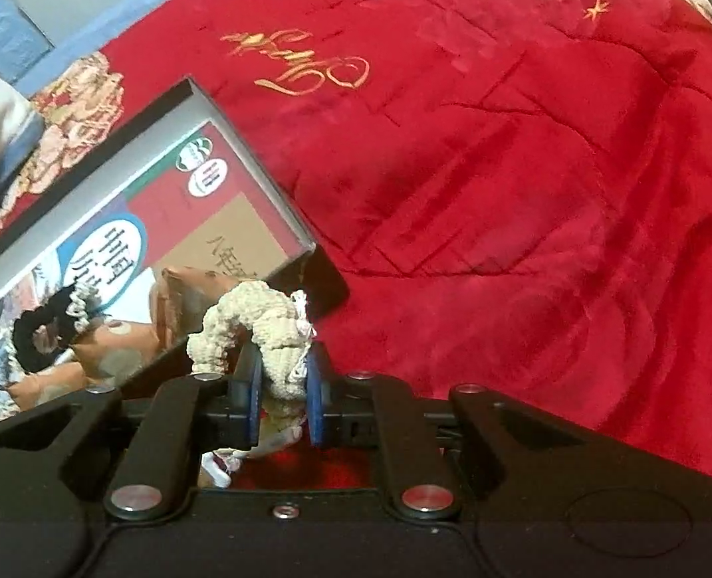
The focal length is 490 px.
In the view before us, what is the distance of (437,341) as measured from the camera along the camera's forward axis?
0.660ft

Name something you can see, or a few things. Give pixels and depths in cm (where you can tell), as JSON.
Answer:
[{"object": "cream scrunchie", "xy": [248, 324], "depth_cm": 14.9}, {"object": "box", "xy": [261, 175]}]

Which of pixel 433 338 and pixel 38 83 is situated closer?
pixel 433 338

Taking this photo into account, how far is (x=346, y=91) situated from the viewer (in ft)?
0.984

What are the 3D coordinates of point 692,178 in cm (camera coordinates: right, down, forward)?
(14.1, -4.0, 16.7)

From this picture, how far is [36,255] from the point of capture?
341 millimetres

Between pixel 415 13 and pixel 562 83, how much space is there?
0.169 metres

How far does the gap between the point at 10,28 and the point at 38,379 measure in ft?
3.331

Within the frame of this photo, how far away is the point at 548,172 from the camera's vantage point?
208 mm

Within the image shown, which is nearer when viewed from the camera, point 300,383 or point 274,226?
point 300,383

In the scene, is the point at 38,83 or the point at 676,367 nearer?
the point at 676,367

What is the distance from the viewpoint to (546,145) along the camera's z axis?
0.212m

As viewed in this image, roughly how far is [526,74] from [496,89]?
0.019m

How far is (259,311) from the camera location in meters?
0.147

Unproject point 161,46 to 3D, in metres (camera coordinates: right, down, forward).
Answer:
(-0.215, -0.273, 0.481)

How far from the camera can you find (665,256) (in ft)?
0.541

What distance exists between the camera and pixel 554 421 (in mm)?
80

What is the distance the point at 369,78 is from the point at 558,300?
0.634 ft
